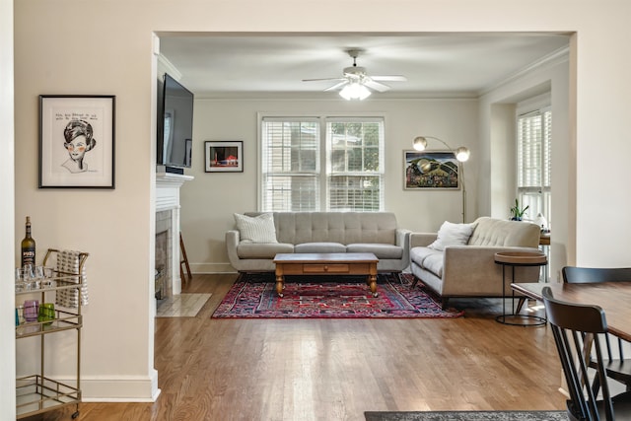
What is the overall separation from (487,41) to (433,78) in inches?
69.6

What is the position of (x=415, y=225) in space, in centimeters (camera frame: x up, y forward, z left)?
(-21, 805, -145)

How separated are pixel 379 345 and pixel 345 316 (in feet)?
3.12

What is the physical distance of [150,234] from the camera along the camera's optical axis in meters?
3.20

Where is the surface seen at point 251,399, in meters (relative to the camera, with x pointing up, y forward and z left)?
(-1.08, 3.15, 0.36)

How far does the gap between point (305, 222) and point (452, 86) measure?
272 cm

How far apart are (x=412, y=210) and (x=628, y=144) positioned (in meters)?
4.89

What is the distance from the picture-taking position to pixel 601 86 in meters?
3.19

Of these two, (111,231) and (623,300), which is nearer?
(623,300)

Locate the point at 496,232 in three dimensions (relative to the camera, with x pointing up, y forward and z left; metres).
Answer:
(-0.23, 5.87, -1.92)

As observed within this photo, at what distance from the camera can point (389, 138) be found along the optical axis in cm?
800

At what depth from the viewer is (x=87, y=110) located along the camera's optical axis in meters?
3.15

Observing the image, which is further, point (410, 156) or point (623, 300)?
point (410, 156)

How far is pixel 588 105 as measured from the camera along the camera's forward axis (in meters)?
3.19

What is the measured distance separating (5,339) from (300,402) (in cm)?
173

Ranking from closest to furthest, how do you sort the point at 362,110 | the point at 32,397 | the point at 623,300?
1. the point at 623,300
2. the point at 32,397
3. the point at 362,110

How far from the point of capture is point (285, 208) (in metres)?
8.04

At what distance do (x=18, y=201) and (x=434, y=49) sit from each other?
3993 mm

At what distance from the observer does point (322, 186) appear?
805 centimetres

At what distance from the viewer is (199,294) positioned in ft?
21.0

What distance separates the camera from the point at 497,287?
207 inches

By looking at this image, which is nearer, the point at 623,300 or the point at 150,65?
the point at 623,300

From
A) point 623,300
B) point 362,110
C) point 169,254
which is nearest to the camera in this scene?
point 623,300
